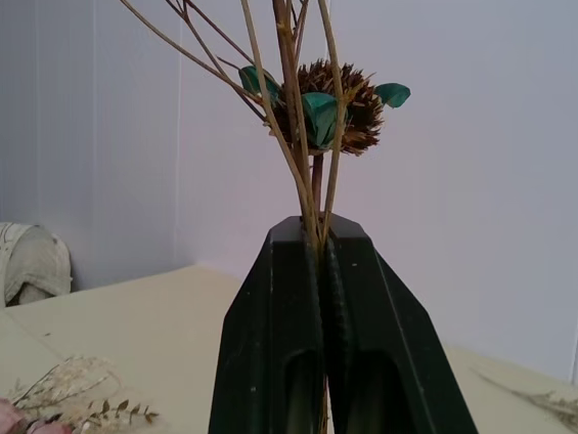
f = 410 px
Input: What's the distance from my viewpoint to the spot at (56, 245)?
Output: ~101.5 cm.
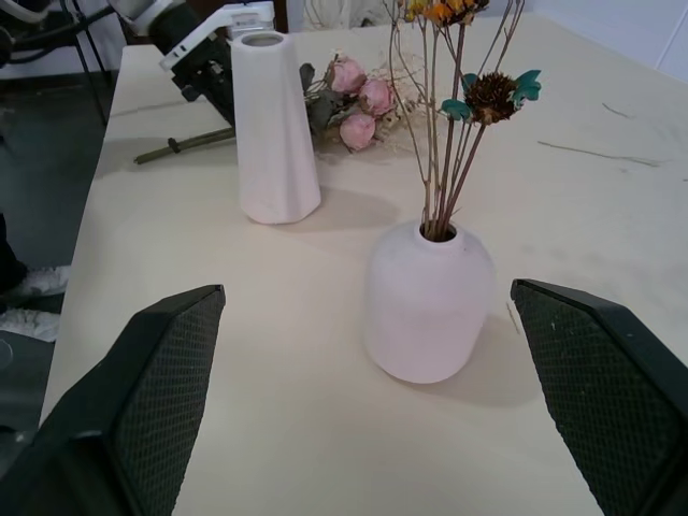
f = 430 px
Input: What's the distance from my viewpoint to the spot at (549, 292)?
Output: ~8.9 cm.
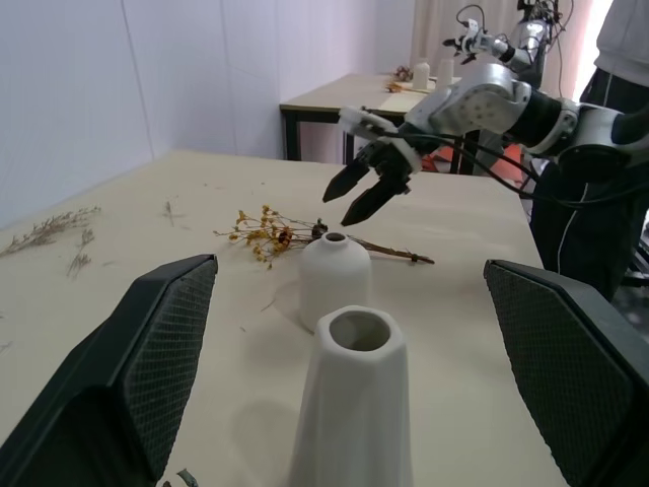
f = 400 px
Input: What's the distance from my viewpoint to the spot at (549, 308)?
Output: ~7.5 cm.
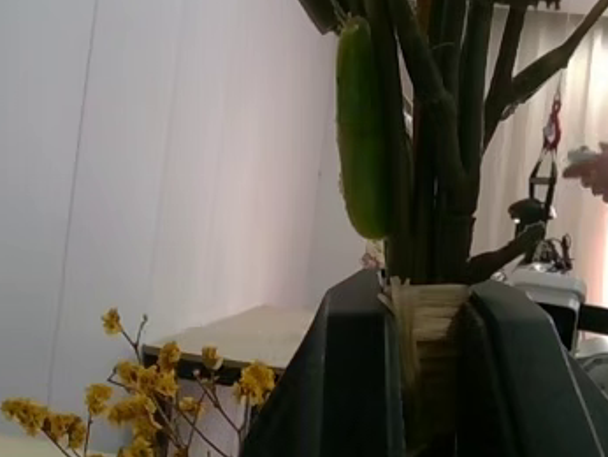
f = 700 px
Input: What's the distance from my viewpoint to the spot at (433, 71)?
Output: ~8.6 cm.
